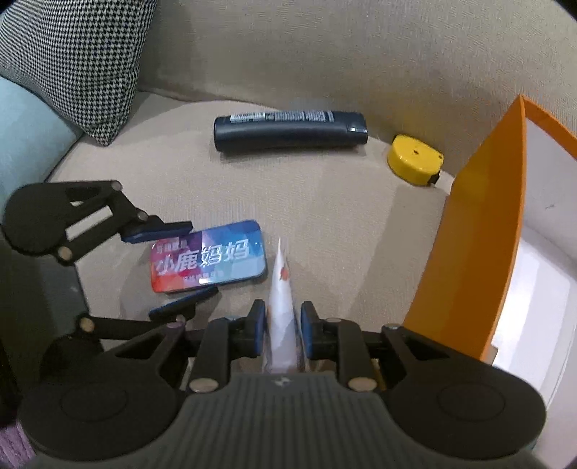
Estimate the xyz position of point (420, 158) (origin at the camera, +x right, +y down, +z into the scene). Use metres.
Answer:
(0.098, -0.067, 0.182)

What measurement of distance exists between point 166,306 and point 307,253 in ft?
0.325

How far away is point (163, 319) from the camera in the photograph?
149 millimetres

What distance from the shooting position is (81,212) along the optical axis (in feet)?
0.453

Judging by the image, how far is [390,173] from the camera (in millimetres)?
198

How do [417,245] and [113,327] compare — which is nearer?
[113,327]

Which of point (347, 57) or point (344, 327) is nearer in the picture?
point (344, 327)

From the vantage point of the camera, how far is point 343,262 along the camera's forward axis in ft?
0.582

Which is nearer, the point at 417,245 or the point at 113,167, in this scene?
the point at 417,245

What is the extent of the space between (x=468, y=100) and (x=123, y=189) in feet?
1.004

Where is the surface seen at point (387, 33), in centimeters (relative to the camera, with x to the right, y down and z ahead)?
(6.6, -14.6, 13.3)

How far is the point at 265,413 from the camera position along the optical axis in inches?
1.88

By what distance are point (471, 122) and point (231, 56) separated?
8.15 inches

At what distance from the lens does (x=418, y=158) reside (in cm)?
18.2

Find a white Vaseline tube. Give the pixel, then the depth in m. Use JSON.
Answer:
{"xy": [281, 310], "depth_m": 0.126}

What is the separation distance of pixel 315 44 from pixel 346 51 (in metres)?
0.025

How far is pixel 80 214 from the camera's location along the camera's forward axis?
0.138m

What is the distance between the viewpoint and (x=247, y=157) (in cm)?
21.8
